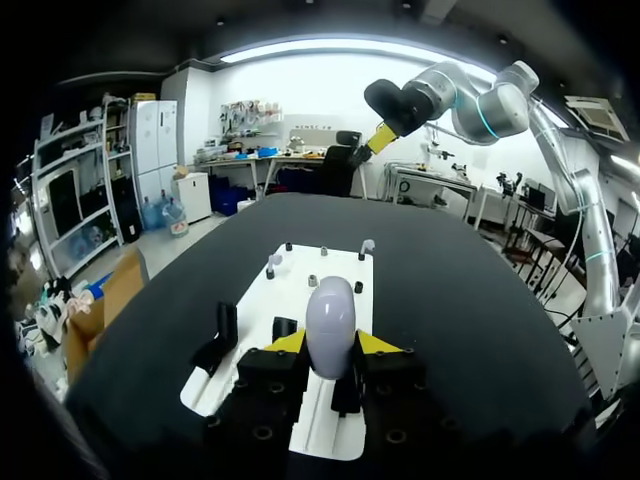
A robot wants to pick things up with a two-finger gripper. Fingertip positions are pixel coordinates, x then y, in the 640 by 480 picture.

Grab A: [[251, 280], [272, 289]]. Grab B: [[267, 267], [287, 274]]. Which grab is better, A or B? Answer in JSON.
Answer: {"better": "B", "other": "misses"}

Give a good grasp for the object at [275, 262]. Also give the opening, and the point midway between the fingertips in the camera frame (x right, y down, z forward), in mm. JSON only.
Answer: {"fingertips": [[259, 271], [289, 274]], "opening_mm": 43, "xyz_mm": [-82, 29, 277]}

